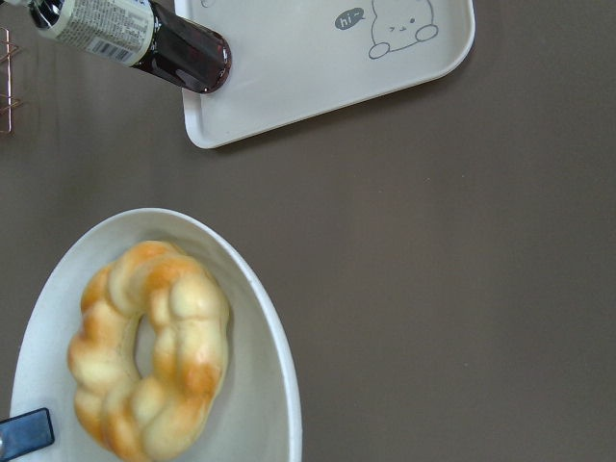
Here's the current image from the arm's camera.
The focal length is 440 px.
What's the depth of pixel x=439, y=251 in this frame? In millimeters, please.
About 350 mm.
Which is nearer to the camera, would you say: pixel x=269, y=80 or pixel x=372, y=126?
Pixel x=372, y=126.
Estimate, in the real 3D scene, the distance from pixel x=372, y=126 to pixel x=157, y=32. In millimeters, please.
About 203 mm.
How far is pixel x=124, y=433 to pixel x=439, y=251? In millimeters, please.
About 248 mm.
